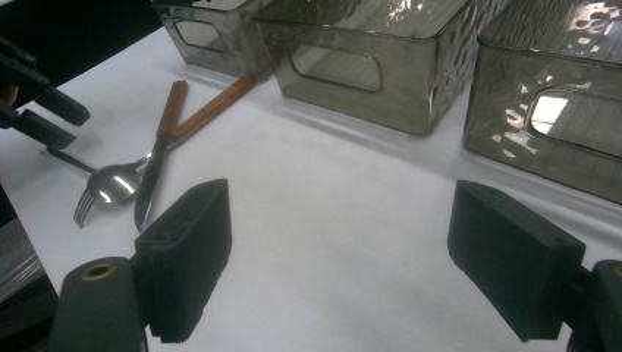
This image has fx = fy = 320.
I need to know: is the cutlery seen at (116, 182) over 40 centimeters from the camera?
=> No.
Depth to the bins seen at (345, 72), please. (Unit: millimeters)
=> The camera is 237 millimeters from the bins seen at (345, 72).
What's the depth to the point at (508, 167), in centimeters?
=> The depth is 20.0 centimeters.
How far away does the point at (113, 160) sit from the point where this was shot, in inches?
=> I'd say 11.9 inches.
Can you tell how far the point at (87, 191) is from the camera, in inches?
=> 10.2 inches from the camera.
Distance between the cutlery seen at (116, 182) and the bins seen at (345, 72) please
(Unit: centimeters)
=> Around 20.6 centimeters, point to point.
